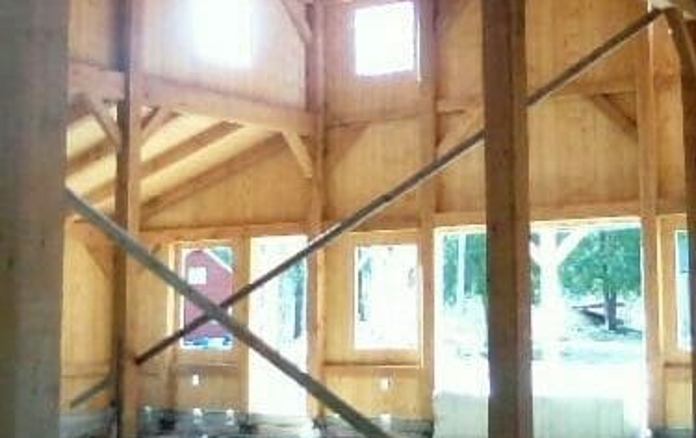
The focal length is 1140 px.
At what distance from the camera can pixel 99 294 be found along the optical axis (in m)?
14.6

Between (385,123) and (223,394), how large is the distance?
3992 mm

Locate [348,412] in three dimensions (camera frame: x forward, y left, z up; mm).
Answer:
(5838, -1, -979)

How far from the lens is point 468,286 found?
25.3m

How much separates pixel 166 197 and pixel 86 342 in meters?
2.18

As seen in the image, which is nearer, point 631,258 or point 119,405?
point 119,405

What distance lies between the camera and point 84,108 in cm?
1123

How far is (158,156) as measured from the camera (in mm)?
13696

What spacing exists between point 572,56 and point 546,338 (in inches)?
292

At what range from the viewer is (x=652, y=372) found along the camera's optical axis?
11843mm

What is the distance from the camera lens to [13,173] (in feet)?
10.4

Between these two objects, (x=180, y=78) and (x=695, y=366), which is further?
(x=180, y=78)

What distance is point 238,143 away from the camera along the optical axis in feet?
47.3

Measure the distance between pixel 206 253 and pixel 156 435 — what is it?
2468mm

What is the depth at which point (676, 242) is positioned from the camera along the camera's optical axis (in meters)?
12.0

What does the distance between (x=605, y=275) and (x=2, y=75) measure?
22686 mm

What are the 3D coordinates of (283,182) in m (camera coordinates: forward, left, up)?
(14.42, 0.82, 0.46)

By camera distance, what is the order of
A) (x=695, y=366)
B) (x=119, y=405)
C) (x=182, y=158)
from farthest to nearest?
1. (x=182, y=158)
2. (x=119, y=405)
3. (x=695, y=366)

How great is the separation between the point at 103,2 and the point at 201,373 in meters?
5.39

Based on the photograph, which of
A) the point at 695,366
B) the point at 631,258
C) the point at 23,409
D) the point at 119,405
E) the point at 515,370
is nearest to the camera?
the point at 23,409

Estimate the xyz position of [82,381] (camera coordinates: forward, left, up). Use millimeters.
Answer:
(14172, 3233, -1974)

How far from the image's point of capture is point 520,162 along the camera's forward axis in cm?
631

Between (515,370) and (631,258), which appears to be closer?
(515,370)
